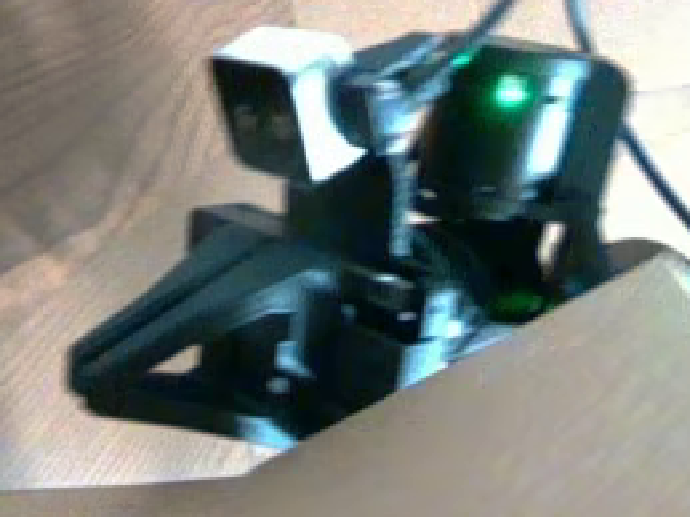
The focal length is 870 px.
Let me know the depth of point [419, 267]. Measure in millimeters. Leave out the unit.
284

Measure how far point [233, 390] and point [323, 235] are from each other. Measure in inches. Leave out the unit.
2.3

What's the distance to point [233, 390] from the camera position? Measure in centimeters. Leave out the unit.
27.1

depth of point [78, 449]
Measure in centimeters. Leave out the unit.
35.7

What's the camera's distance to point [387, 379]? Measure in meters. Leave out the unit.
0.276

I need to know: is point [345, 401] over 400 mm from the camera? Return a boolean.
False

